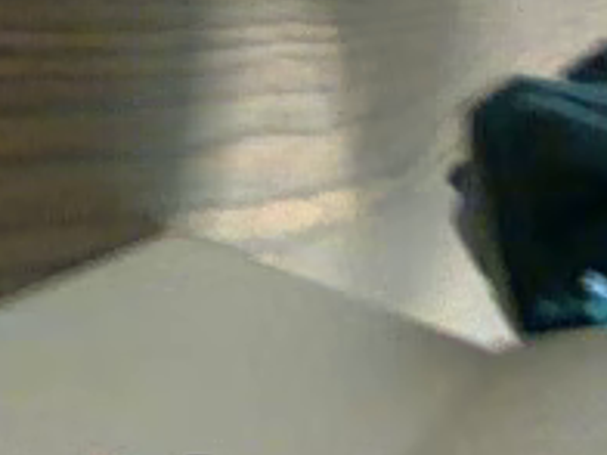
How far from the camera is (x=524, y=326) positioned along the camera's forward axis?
26.0cm

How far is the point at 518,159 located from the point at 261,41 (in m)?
0.113

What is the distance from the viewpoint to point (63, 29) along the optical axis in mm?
227

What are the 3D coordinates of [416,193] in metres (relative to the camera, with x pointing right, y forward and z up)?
(0.054, 0.521, 0.018)

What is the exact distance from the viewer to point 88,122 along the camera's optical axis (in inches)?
9.77

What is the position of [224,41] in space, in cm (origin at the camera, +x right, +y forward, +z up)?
(-2.4, 29.9, 5.6)

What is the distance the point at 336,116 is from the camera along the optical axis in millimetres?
397

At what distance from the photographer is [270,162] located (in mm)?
357

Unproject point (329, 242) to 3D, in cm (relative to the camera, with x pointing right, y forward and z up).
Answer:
(0.9, 43.4, -0.6)

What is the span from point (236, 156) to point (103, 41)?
0.094 meters

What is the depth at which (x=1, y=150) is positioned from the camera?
0.221m

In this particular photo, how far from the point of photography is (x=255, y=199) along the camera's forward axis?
353 millimetres

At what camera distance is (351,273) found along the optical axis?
46.9 centimetres

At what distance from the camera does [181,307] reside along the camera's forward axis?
0.840 feet
